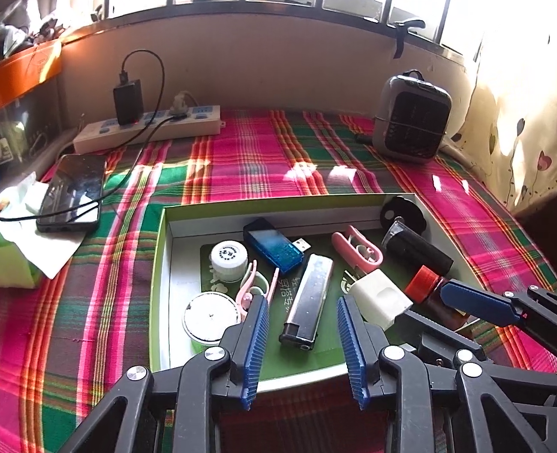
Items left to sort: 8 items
**Question:** what is distance of the power strip near (152,128) to the camera
Round it. Reply in plain English.
**Answer:** The power strip near (152,128) sits 35 cm from the camera.

**Question:** Give me the depth of the spot at (315,417). Round it. Reply in plain English.
**Answer:** Looking through the camera, the spot at (315,417) is about 13 cm away.

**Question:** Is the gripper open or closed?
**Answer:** Open

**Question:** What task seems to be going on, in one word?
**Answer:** Picking

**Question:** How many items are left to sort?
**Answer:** 8 items

**Question:** Depth estimate for the green-rimmed tray near (158,269), please. Round it. Reply in plain English.
**Answer:** The distance from the camera to the green-rimmed tray near (158,269) is 17 cm.

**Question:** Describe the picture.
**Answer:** A gripper with blue fingertips reaches over a green-rimmed tray of small assorted items on a colorful plaid tablecloth, with a power strip and a phone-like device nearby.

